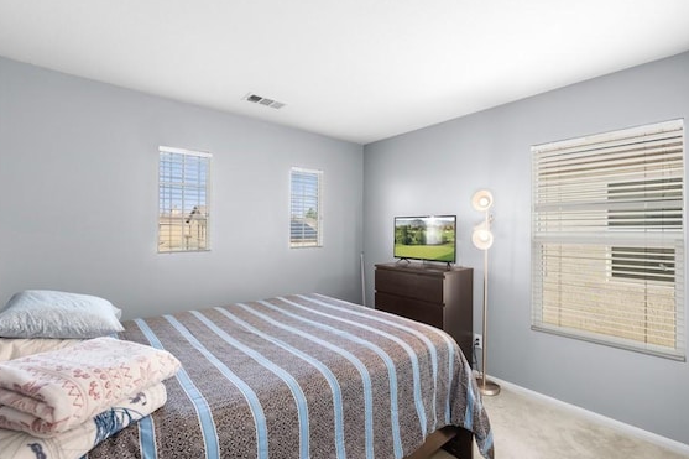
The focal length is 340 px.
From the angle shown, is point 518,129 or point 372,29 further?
point 518,129

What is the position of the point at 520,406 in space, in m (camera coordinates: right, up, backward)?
(1.47, -1.47, -2.79)

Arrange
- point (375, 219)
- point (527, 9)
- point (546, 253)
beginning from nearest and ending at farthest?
point (527, 9) → point (546, 253) → point (375, 219)

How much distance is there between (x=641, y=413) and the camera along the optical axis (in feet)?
7.67

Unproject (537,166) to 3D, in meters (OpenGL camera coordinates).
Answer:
(1.74, 0.57, -3.01)

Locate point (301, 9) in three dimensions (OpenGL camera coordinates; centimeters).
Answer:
(-23, 121, -189)

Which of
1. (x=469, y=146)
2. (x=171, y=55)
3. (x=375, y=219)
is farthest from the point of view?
(x=375, y=219)

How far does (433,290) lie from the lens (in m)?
3.19

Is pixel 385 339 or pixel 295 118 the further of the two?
pixel 295 118

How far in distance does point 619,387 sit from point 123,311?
13.2 feet

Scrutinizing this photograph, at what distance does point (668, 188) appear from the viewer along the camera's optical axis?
2.29 meters

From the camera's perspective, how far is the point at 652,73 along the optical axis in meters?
2.32

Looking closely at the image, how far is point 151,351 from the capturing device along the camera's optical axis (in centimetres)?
142

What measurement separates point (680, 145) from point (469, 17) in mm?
1741

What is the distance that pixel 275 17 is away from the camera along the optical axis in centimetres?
197

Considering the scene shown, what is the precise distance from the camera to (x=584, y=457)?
2.13m

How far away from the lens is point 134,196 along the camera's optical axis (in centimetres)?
312

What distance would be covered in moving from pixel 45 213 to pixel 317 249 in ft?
8.48

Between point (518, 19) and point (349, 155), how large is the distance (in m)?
2.95

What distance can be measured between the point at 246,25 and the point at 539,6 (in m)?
1.65

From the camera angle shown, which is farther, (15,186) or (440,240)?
(440,240)

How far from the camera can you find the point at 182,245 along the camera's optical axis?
136 inches

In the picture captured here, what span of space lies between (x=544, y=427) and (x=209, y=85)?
3789 mm
